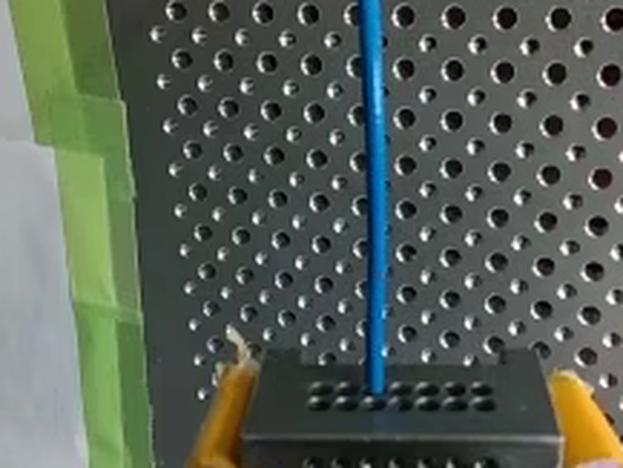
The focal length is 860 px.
Operator: Tell me how far into the scene pixel (179,58) sits, measured from the camera.
Robot: approx. 38.9 cm
Operator: For this image, determine the depth of pixel (529,110).
Robot: approx. 33.6 cm
Operator: Is pixel (176,12) more distant from the camera than 20 cm? (Y/N)
Robot: Y
